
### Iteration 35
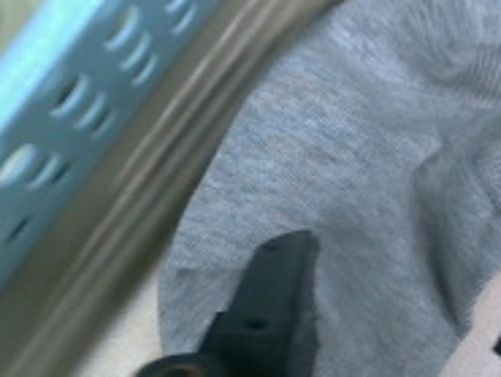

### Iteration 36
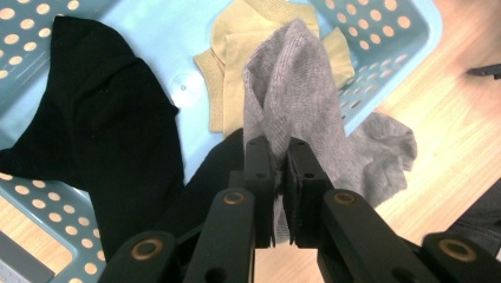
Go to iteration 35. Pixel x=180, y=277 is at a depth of 0.129 m.
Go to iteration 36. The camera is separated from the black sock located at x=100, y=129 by 0.208 m.
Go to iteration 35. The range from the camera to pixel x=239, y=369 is 0.073 m.
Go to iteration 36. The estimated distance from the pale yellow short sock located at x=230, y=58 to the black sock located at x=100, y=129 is 0.122 m.
